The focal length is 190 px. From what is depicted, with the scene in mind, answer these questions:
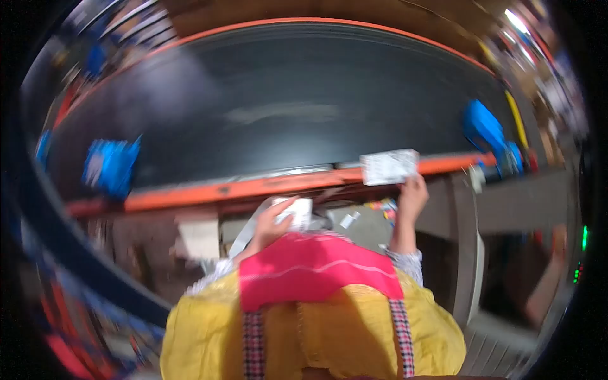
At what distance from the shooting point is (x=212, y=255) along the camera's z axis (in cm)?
118.4

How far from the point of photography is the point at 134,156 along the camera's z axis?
55.2cm

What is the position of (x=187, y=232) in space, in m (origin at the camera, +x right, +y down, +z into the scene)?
(-0.797, 0.361, 1.189)

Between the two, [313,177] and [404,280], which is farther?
[313,177]

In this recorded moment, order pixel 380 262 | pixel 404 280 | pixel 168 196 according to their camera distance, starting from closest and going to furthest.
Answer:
pixel 404 280 < pixel 380 262 < pixel 168 196

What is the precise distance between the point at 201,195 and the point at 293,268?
1.441ft

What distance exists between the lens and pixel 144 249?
4.300 ft

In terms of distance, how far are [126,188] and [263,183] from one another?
0.551 m

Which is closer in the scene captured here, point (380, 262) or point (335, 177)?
point (380, 262)

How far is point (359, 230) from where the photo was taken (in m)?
1.325

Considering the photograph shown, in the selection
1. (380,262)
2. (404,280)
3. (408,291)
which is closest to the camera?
(408,291)

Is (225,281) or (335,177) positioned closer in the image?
(225,281)

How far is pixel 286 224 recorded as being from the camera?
391 millimetres

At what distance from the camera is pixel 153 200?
555mm

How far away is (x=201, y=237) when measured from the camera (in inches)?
46.69

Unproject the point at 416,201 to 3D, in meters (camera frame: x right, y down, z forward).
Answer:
(0.261, 0.042, 0.373)

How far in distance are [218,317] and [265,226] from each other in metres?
0.201

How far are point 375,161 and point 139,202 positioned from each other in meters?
0.802

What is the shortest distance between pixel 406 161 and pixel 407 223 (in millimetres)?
143

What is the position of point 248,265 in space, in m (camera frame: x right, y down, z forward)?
(-0.075, 0.125, 0.268)

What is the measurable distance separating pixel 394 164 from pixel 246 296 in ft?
1.313

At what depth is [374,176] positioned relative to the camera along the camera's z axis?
43.7cm

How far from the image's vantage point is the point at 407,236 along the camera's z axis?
371mm
